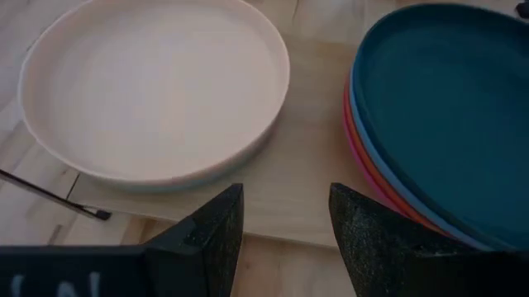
What's the offset between my fingertips and the dark teal plate located at (441, 69), per axis of my own frame?
[A] right 136 mm; up 44 mm; forward 135 mm
[B] left 136 mm; up 44 mm; forward 135 mm
[C] right 136 mm; down 44 mm; forward 135 mm
[D] left 136 mm; down 44 mm; forward 135 mm
[A] right 136 mm; up 44 mm; forward 135 mm
